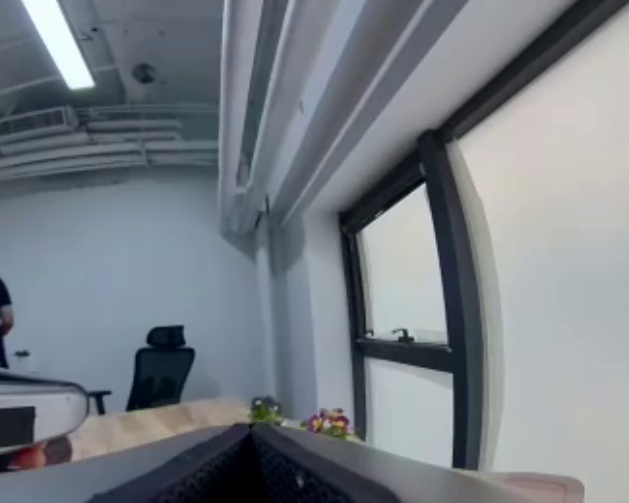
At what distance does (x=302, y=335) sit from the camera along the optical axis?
204.7cm

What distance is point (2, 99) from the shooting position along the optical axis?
1862 millimetres

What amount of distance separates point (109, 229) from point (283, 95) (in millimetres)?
2460

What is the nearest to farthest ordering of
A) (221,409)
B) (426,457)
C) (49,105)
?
1. (221,409)
2. (426,457)
3. (49,105)

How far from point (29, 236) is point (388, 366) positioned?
3.60m

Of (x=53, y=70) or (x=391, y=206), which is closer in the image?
(x=391, y=206)

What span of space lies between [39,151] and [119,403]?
2684 mm

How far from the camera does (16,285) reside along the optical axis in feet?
6.74

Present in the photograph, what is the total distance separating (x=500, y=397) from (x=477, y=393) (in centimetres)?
8.7

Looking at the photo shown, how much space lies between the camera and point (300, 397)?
2059 millimetres

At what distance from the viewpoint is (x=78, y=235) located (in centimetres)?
243.0

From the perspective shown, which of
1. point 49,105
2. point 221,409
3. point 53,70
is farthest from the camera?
point 49,105

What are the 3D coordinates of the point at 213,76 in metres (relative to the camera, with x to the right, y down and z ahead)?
(-0.871, -1.673, 2.455)

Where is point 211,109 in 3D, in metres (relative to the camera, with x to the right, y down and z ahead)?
(-0.978, -1.466, 2.712)

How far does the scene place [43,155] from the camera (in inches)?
82.05

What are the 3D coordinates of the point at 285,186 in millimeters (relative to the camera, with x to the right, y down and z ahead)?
(-201, -472, 2112)

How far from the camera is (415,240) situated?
141.5 cm

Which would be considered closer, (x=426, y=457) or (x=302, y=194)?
(x=426, y=457)

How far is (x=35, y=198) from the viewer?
92.31 inches

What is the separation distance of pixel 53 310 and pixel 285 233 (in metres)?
2.47

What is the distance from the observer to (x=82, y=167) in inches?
92.90

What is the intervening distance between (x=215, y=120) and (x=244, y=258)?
1475 millimetres

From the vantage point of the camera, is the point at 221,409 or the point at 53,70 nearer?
the point at 221,409
